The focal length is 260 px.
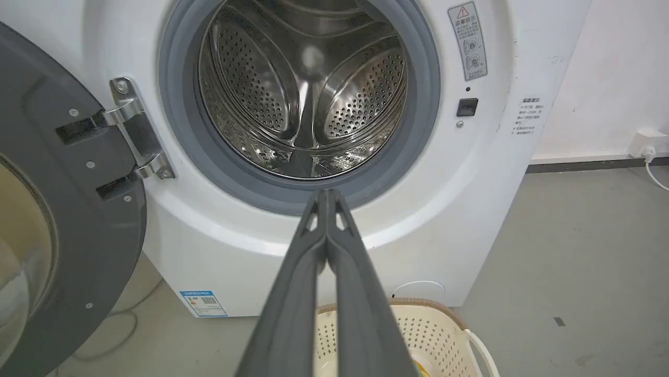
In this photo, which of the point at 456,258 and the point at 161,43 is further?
the point at 456,258

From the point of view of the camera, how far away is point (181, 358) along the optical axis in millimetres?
549

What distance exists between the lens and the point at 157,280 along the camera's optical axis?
71.2cm

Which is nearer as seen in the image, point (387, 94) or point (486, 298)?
point (387, 94)

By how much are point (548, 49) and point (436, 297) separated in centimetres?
47.9

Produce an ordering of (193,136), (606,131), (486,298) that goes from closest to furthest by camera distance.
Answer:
(193,136) → (486,298) → (606,131)

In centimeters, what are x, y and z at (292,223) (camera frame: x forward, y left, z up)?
(43.4, 6.7, -6.9)

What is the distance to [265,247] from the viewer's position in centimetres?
45.0

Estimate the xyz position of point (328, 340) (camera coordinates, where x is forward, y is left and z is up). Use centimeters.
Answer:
(49.2, 0.6, -30.4)

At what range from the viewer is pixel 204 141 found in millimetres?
365

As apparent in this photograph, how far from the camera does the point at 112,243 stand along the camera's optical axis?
0.320 m

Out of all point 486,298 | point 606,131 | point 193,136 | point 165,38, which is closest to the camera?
point 165,38

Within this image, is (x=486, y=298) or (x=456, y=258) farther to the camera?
(x=486, y=298)

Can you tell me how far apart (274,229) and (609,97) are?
1152mm

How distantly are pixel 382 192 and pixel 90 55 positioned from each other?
0.395 meters

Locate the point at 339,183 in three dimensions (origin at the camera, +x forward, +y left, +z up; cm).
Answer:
(44.4, -1.4, 0.0)

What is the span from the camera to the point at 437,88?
0.299m

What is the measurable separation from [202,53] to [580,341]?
87.7 centimetres

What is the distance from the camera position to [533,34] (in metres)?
0.249

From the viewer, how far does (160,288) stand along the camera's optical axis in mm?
696

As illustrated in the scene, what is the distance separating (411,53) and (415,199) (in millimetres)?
215

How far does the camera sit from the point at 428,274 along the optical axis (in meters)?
0.487

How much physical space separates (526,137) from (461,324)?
1.029 feet
